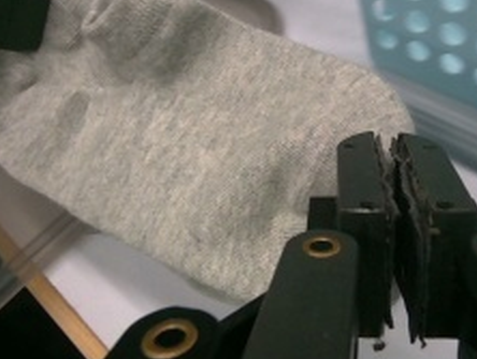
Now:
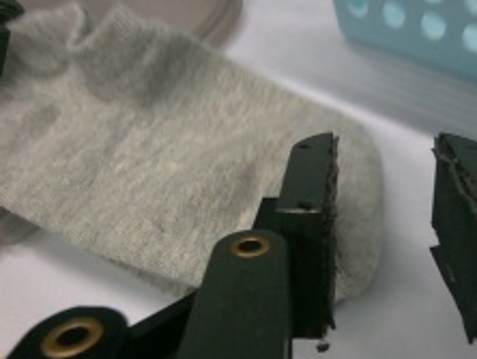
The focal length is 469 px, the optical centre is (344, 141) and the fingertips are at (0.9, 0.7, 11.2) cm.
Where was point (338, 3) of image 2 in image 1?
[367, 30]
